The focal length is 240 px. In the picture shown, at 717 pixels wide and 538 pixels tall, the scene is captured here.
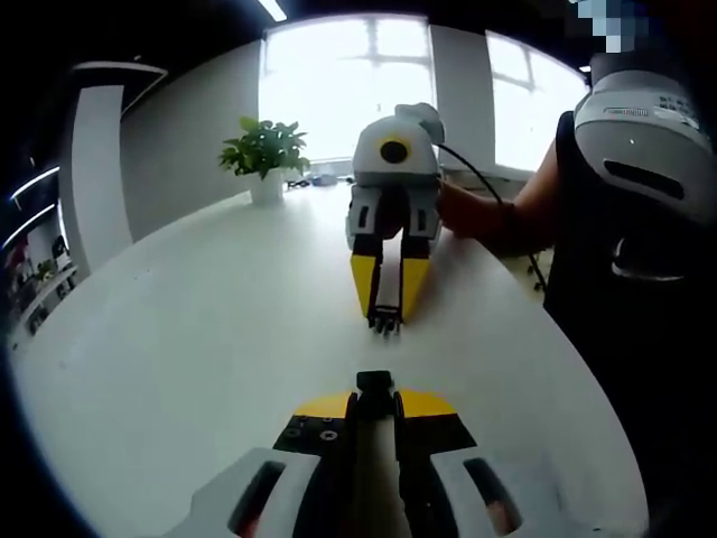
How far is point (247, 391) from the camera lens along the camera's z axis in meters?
0.126

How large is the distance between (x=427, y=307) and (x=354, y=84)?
2.461m

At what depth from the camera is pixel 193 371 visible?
13.4 centimetres

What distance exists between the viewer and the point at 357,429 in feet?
0.350

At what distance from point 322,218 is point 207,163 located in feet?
7.920

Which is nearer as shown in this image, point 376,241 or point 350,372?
point 350,372

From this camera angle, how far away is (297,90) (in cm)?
171.1

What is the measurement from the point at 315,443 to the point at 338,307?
143 mm

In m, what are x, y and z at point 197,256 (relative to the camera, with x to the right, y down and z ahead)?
(-0.315, -0.047, 0.350)

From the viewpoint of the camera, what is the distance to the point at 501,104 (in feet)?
5.433

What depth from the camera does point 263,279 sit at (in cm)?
25.6

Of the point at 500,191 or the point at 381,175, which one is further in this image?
the point at 500,191

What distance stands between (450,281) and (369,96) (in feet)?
7.750

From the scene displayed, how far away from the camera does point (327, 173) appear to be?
1156 mm

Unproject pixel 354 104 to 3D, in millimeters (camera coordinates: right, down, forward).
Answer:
(-144, -1705, 1824)

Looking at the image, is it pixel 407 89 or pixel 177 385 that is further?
pixel 407 89

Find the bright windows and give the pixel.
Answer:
(347, 79)

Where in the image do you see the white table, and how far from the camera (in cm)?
(202,336), 16.9 cm

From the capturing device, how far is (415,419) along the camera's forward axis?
8.0cm
